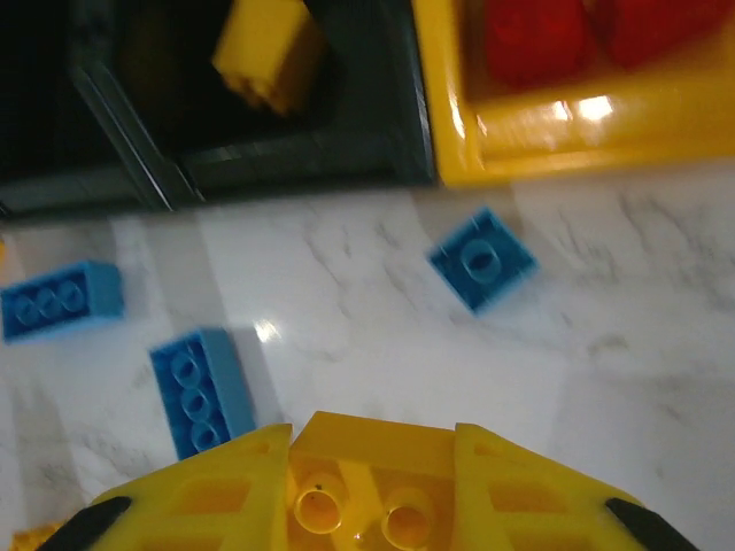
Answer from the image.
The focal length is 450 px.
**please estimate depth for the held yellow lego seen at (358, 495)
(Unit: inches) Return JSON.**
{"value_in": 3.0}

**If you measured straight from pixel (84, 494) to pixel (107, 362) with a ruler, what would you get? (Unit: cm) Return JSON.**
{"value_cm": 7.2}

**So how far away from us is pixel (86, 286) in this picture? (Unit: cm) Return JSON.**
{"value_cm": 23.5}

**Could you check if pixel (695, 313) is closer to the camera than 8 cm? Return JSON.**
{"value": false}

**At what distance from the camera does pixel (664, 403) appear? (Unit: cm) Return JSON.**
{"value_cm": 17.0}

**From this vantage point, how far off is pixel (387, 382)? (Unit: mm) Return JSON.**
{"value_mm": 201}

